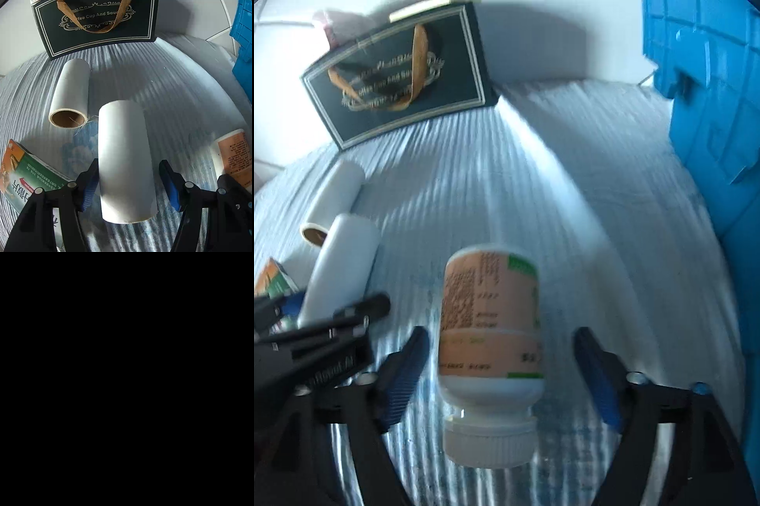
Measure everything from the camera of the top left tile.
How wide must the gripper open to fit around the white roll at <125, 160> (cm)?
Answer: Approx. 4.4 centimetres
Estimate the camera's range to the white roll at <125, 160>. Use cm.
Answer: Approx. 8.6 centimetres
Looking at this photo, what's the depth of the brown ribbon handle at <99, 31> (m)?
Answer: Approx. 0.192 metres
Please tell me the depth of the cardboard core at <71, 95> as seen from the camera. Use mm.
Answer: Approx. 116 millimetres
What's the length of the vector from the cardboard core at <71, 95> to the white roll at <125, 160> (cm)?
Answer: Approx. 9.1 centimetres
